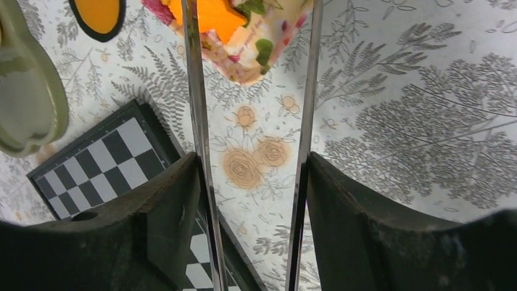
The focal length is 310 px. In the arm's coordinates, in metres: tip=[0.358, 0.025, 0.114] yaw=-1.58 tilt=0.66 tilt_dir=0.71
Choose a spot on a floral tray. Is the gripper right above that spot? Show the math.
Floral tray: at (275, 9)
Where the gripper would land: (319, 94)
Error right in the picture ≈ -0.036 m
Error up in the picture ≈ 0.061 m
Picture right, in the arm's axes = (cos(yaw), sin(yaw)) = (cos(-1.58), sin(-1.58)) = (-0.009, -1.000)
Picture up, in the arm's axes = (-sin(yaw), cos(yaw)) = (1.000, -0.009)
Move = error right × picture right + error up × picture up = -0.036 × (-0.009, -1.000) + 0.061 × (1.000, -0.009) = (0.061, 0.035) m
New position = tip + move = (0.358, 0.025) + (0.061, 0.035) = (0.419, 0.060) m
Distance to move = √(0.061² + 0.035²) = 0.070 m
Lined up (within 0.02 m)? 0.070 ≥ 0.02, so no
